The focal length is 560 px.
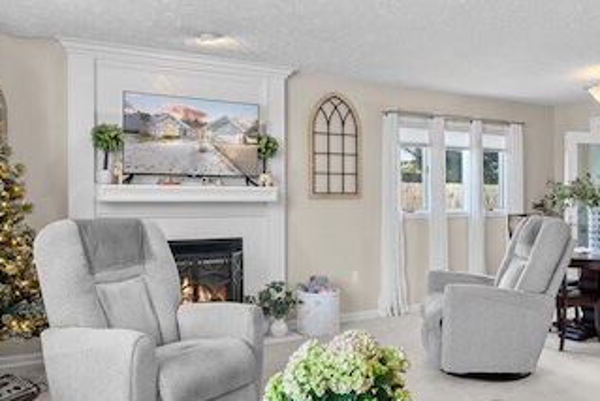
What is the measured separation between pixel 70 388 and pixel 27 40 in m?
2.73

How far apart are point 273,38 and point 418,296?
3.09m

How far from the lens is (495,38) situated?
395 cm

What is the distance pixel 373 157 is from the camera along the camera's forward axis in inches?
218

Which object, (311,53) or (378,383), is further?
(311,53)

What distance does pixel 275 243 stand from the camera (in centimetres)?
496

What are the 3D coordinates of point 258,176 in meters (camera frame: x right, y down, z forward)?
(-0.34, -0.20, 4.85)

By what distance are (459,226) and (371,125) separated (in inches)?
61.6

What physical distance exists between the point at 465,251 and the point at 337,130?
6.71 ft

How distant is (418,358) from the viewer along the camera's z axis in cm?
393

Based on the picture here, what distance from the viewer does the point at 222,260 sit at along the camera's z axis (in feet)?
15.4

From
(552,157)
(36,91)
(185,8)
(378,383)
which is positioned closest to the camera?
(378,383)

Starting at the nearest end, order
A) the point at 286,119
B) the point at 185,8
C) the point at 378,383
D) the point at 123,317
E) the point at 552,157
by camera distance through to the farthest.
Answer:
the point at 378,383, the point at 123,317, the point at 185,8, the point at 286,119, the point at 552,157

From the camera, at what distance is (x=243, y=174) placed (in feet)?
15.7

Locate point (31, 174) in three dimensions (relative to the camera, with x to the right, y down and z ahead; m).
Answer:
(-1.89, -0.18, 4.16)

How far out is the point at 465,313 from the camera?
3.40m

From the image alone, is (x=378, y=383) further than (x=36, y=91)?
No

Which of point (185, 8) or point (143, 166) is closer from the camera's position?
point (185, 8)

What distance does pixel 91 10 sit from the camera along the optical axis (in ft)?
11.7

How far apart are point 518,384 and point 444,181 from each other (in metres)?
2.85

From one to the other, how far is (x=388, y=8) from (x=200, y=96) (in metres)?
1.87

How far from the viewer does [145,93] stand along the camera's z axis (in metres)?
4.49

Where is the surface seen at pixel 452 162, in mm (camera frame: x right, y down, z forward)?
(1711, -414, 6076)
